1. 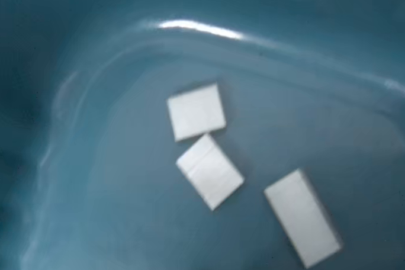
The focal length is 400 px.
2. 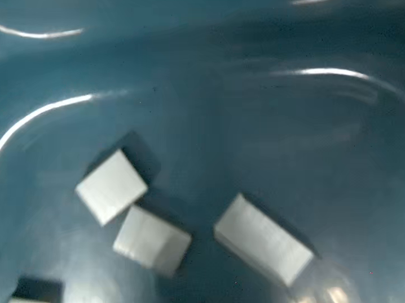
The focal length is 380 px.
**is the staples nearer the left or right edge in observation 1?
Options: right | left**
right

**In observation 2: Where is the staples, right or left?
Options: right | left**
left

